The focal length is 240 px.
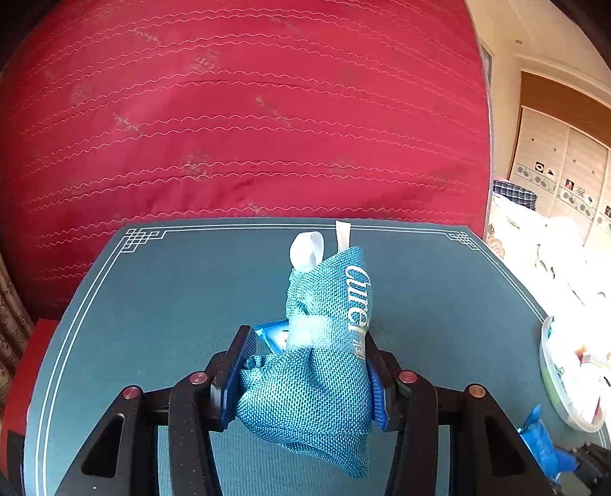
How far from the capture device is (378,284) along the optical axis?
313mm

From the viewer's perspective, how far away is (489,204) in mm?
712

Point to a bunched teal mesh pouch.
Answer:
(315, 389)

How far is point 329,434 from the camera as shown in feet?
0.190

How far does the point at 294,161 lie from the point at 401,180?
27.9cm

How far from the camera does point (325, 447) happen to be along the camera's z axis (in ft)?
0.185

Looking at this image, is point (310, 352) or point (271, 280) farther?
point (271, 280)

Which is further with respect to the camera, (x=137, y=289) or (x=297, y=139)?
(x=297, y=139)

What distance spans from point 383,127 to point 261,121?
29.5 centimetres

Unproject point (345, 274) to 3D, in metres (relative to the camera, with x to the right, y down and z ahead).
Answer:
(0.016, 0.010, 0.095)

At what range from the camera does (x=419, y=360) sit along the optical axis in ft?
0.707

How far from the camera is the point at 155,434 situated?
0.051m

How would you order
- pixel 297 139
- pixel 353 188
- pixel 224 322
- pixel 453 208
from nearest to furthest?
1. pixel 224 322
2. pixel 297 139
3. pixel 353 188
4. pixel 453 208

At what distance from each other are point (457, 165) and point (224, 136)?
66.2cm

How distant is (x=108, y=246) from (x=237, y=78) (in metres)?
0.401

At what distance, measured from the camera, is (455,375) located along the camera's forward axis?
19.8 centimetres

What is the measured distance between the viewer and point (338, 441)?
57 millimetres

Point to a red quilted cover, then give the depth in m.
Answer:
[240,109], 0.431 m

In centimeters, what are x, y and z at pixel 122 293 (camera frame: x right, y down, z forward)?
(-23.3, 5.3, 24.1)
